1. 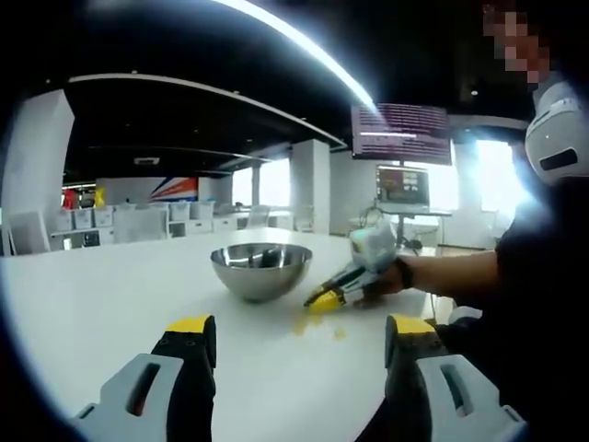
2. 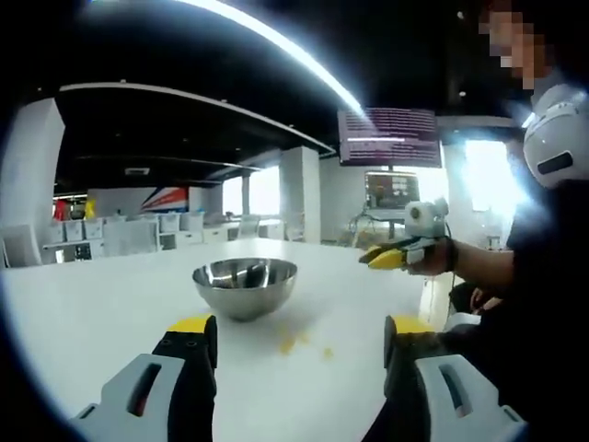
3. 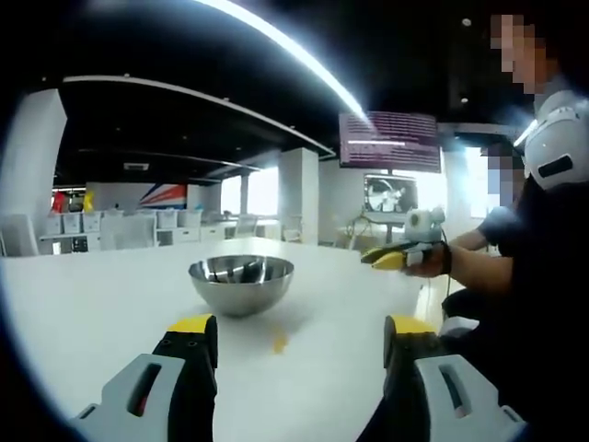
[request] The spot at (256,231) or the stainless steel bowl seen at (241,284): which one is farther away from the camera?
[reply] The spot at (256,231)
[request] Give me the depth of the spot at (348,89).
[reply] Around 210.1 centimeters
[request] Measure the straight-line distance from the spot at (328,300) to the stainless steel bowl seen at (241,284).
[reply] Around 21.8 centimeters
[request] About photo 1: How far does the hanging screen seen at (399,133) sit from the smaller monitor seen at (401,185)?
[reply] Around 29.3 centimeters
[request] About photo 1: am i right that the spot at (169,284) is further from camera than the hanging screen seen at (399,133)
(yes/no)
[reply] No
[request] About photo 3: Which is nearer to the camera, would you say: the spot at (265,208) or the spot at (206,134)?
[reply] The spot at (206,134)
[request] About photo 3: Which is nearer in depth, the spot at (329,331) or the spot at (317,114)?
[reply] The spot at (329,331)
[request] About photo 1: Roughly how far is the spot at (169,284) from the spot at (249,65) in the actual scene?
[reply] Around 280.6 centimeters
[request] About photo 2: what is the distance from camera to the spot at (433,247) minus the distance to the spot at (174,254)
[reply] Around -56.6 centimeters
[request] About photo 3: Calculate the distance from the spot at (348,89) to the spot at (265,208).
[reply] Around 386.7 centimeters
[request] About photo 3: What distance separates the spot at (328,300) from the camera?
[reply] Around 40.0 centimeters
